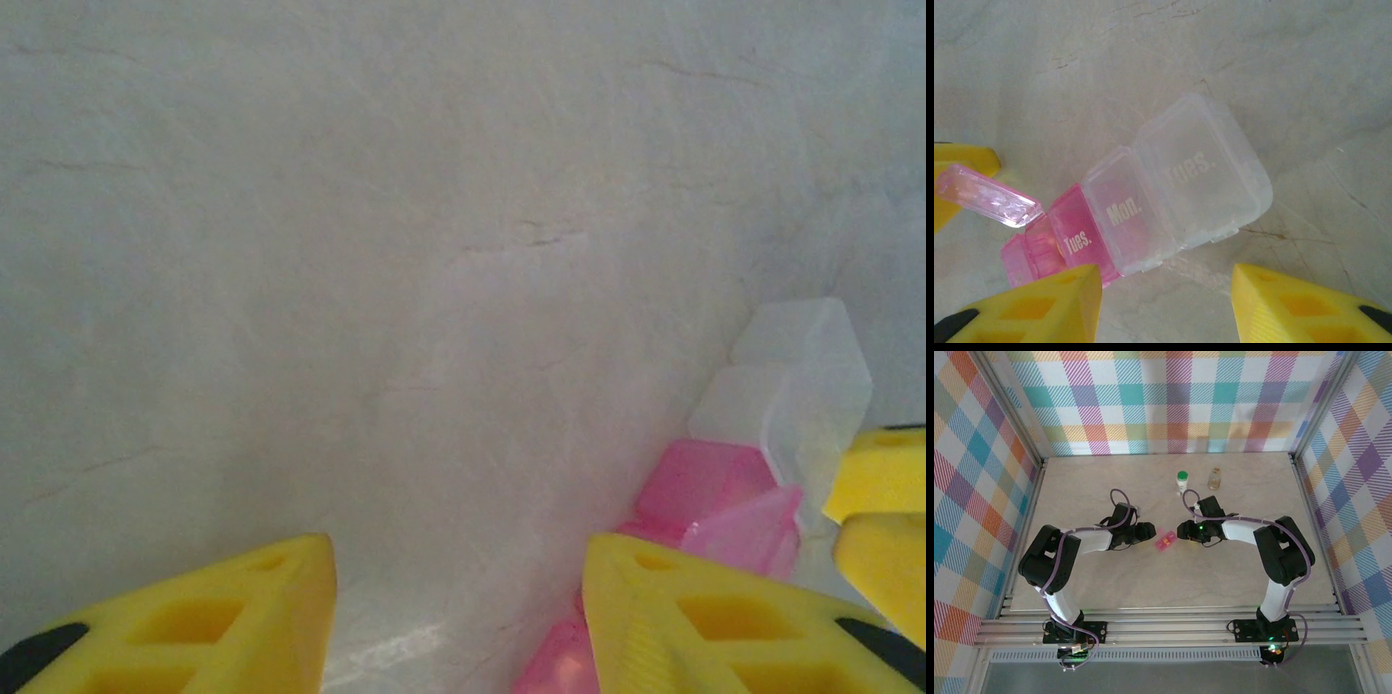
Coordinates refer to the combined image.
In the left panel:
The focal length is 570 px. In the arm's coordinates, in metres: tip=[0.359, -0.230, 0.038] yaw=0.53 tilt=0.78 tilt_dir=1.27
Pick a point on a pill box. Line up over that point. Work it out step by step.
Pill box: at (708, 498)
Spot straight below the gripper: (402, 537)
Gap right in the picture ≈ 0.069 m
Gap up in the picture ≈ 0.001 m
Picture right, in the arm's axes = (cos(yaw), sin(yaw)) = (cos(0.53), sin(0.53)) = (0.863, 0.506)
Picture up, in the arm's axes = (-sin(yaw), cos(yaw)) = (-0.506, 0.863)
Move = gap right × picture right + gap up × picture up = 0.069 × (0.863, 0.506) + 0.001 × (-0.506, 0.863) = (0.059, 0.036) m
New position = tip + move = (0.359, -0.230) + (0.059, 0.036) = (0.418, -0.194) m
Distance to move = √(0.059² + 0.036²) = 0.069 m
Lined up before moving (within 0.02 m)? 0.069 ≥ 0.02, so no
